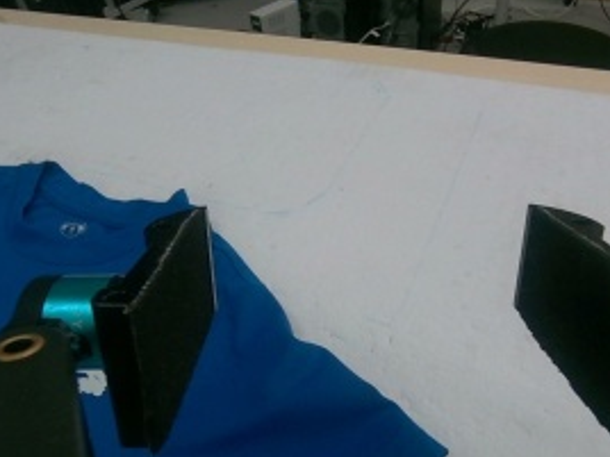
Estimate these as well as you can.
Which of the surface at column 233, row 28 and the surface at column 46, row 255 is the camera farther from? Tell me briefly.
The surface at column 233, row 28 sits farther back.
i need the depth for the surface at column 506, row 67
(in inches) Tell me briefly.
About 15.8 inches.
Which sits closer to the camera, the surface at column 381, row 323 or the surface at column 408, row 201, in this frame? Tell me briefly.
Closer: the surface at column 381, row 323
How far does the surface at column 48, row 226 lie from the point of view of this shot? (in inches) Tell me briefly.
Its depth is about 12.0 inches.
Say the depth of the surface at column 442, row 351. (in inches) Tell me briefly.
Depth: 8.6 inches.
